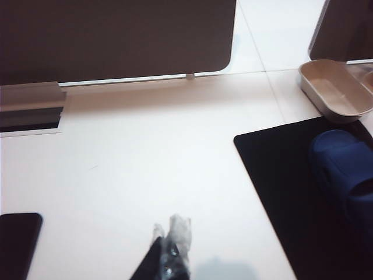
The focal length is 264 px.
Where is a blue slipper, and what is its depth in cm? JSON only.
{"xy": [344, 169], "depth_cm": 46.0}
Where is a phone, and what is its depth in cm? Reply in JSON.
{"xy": [18, 241], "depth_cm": 44.8}
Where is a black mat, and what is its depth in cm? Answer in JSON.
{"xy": [279, 175], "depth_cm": 52.1}
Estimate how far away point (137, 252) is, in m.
0.44
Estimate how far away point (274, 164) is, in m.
0.54
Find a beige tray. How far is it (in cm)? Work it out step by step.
Location: (334, 87)
Opposite edges: (315, 107), (351, 74)
Apparent size = √((351 - 315)² + (107 - 74)²) = 49 px
Real size ≈ 11.5 cm
Distance = focal length × real size / apparent size = 264 × 11.5 / 49 = 62.0 cm
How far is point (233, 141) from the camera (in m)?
0.58
